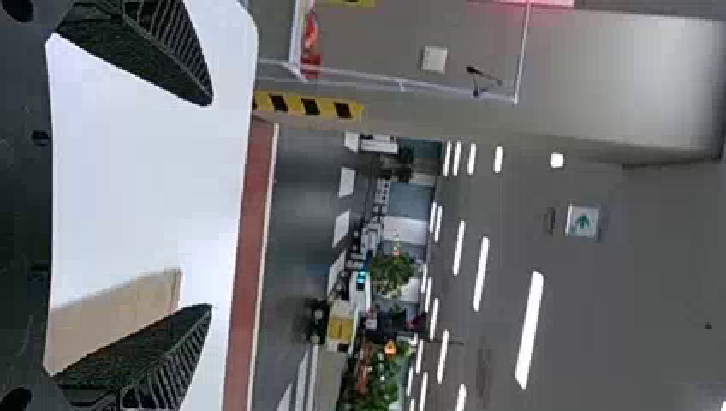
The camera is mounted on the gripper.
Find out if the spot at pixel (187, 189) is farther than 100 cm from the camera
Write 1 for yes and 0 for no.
0

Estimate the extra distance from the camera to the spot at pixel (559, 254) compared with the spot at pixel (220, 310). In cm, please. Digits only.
307

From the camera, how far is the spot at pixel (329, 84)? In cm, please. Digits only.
202

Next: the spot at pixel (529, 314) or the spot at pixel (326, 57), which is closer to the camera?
spot at pixel (326, 57)

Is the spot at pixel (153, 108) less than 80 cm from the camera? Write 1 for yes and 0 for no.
1

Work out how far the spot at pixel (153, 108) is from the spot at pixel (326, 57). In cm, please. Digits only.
188

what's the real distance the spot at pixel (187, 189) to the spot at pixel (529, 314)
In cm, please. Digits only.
430

